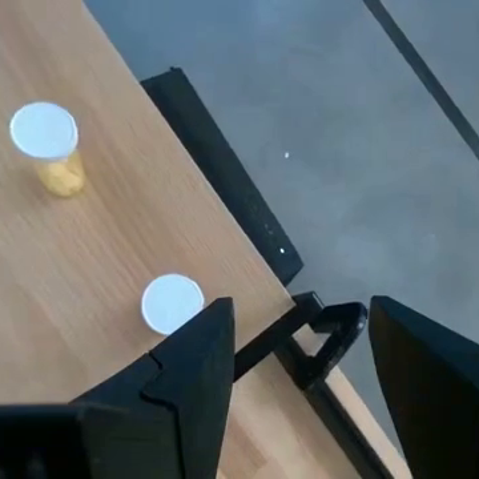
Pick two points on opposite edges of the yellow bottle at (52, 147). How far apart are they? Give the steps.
Real span ≈ 2.1 cm
Opposite edges: (35, 160), (77, 130)
Apparent span = √((77 − 35)² + (160 − 130)²) = 52 px
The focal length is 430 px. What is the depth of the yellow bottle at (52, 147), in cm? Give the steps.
Distance = focal length × real span ÷ apparent span = 430 × 2.1 ÷ 52 = 17.4 cm
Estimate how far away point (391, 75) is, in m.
1.651
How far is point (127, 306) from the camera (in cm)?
24.1
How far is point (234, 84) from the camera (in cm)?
144.2
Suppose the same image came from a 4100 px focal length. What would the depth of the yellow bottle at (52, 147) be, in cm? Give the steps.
Distance = focal length × real span ÷ apparent span = 4100 × 2.1 ÷ 52 = 165.6 cm
